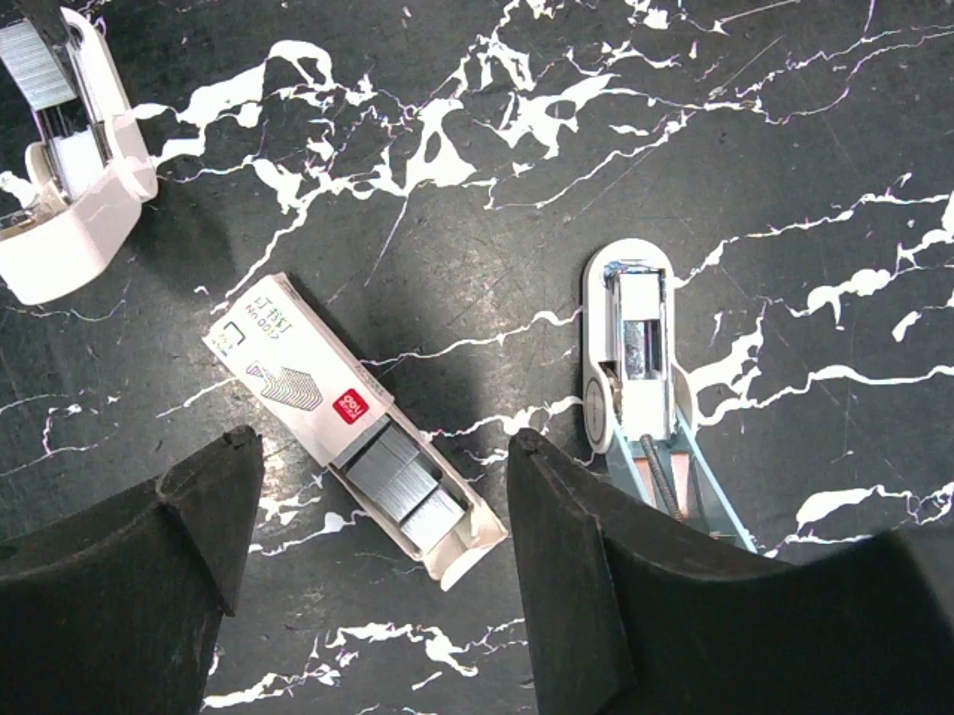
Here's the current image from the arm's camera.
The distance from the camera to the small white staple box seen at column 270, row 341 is 19cm.
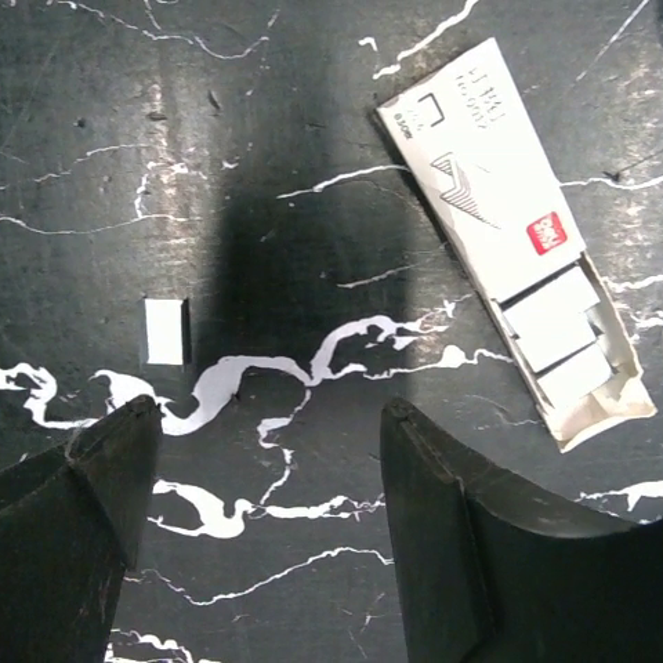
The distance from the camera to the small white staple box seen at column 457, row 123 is 13cm.
